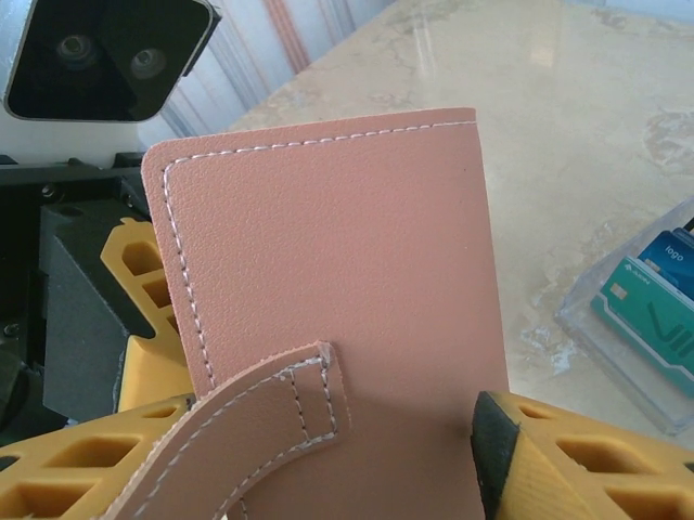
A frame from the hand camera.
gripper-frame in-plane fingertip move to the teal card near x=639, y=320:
0.200 m to the right, 0.098 m down.
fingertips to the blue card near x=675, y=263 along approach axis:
0.184 m.
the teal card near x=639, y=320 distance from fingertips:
0.284 m.
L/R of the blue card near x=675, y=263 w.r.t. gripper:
Right.
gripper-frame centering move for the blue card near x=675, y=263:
0.217 m to the right, 0.058 m down.
